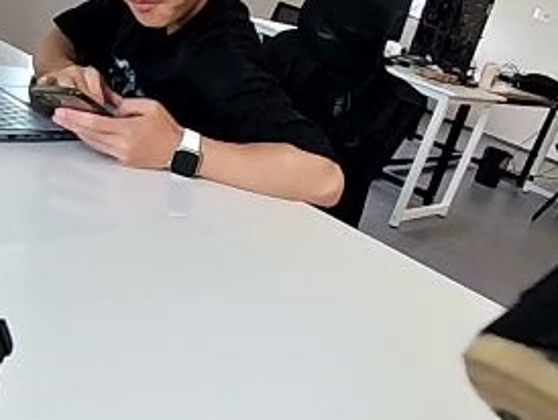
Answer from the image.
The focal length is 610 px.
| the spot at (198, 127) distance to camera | 1.035 metres |
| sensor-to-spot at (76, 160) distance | 0.925 metres |
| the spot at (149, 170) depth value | 0.974 metres |
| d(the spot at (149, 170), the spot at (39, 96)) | 0.195 metres |
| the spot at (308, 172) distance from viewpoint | 0.975 metres |
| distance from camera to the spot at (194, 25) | 1.043 metres |
